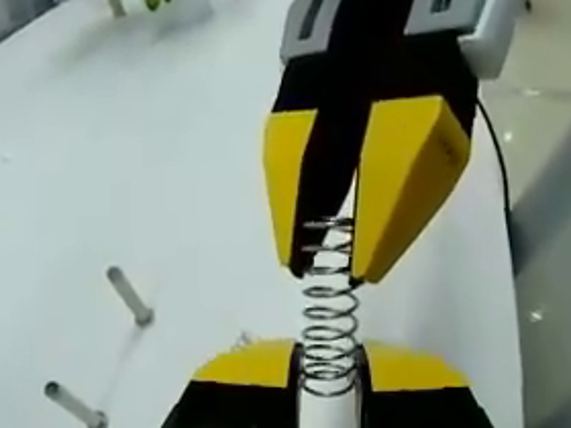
Query: What's the depth to the point at <21, 227>, in meters?
Result: 0.402
Query: Is the point at <565, 227> more than 0.4 m from where the picture was taken?
Result: no
Query: What's the depth of the point at <443, 316> in this frame, in meters?
Result: 0.274
Query: Judging from the image, how far is the point at <300, 39> from the point at <565, 227>, in meters?
Result: 0.256
Query: If I drew a straight line from the point at <21, 227> to the point at <443, 316>, how long would it be, in meters?
Result: 0.411
Query: What distance separates the point at <539, 92> from the camera, in meters?
Result: 1.754
Query: What is the depth value of the point at <300, 39>, in meters?
Result: 0.139
